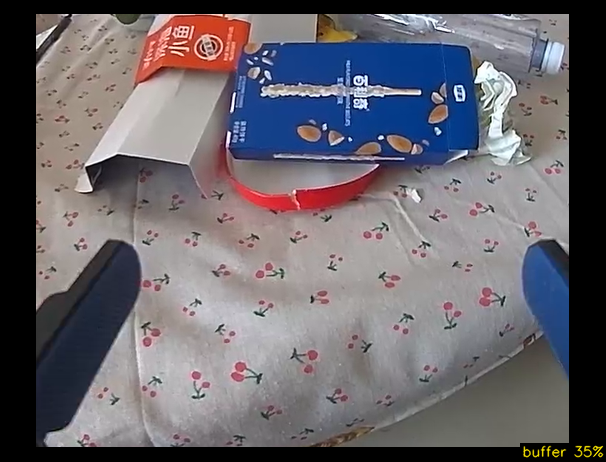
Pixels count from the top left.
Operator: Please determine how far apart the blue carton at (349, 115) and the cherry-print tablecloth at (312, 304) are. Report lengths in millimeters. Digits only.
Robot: 133
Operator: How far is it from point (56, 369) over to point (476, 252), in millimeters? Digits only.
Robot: 264
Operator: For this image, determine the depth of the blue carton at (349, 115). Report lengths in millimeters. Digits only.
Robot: 309
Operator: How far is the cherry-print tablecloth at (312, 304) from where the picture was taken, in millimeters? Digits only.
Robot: 273
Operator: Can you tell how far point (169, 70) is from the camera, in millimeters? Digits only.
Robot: 361
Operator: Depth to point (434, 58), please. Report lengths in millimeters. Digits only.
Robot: 311
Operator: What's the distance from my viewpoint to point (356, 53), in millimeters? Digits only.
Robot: 318
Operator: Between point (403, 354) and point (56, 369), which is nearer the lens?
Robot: point (56, 369)
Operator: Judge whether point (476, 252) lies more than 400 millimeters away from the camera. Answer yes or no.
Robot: no
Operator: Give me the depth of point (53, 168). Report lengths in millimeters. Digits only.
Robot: 369
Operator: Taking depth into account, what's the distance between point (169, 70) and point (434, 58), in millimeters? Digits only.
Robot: 222
